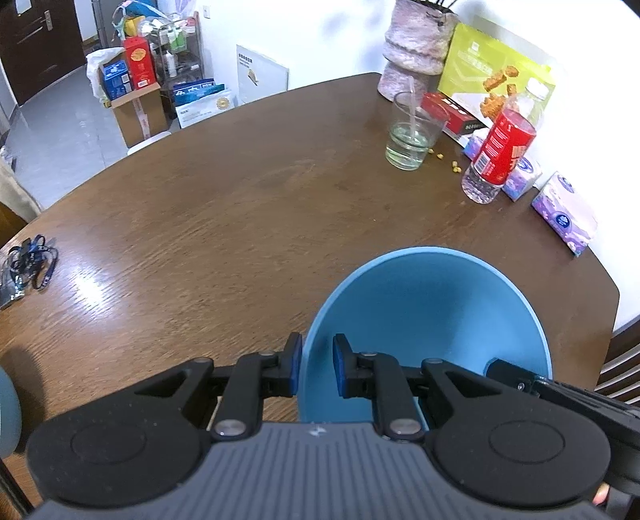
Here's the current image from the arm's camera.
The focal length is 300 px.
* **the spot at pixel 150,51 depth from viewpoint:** 1119 mm.
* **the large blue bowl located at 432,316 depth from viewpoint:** 195 mm.
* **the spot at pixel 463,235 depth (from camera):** 405 mm.
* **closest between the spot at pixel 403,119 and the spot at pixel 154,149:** The spot at pixel 403,119.
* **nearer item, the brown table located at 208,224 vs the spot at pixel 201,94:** The brown table located at 208,224.
